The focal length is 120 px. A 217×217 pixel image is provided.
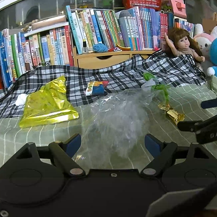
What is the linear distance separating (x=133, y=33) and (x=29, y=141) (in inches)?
22.53

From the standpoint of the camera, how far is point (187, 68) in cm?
47.8

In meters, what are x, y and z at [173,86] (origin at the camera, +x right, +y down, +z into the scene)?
(0.217, -0.071, 0.373)

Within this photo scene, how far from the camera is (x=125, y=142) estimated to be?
0.215 meters

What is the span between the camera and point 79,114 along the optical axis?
0.262 metres

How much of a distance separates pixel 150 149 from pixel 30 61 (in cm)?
57.1

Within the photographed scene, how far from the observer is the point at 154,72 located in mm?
516

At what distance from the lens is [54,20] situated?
40.6 centimetres

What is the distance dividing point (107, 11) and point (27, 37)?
0.385 meters

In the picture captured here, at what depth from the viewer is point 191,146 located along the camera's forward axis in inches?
3.13

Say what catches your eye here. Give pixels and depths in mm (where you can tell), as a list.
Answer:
- clear plastic bag [119,120]
- bed [31,133]: 223 mm
- white tissue ball [20,98]: 337 mm
- checked blanket [122,73]: 512 mm
- doll [184,45]: 441 mm
- yellow chip bag [47,106]: 267 mm

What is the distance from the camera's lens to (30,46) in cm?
42.2

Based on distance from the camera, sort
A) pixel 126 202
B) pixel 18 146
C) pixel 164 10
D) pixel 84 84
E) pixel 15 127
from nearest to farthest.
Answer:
1. pixel 126 202
2. pixel 18 146
3. pixel 15 127
4. pixel 84 84
5. pixel 164 10

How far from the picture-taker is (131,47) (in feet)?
1.761

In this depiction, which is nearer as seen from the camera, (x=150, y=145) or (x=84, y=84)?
(x=150, y=145)

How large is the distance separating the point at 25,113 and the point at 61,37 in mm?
378

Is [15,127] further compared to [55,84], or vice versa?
[55,84]

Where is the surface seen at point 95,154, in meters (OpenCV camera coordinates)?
(-0.022, 0.077, 0.198)
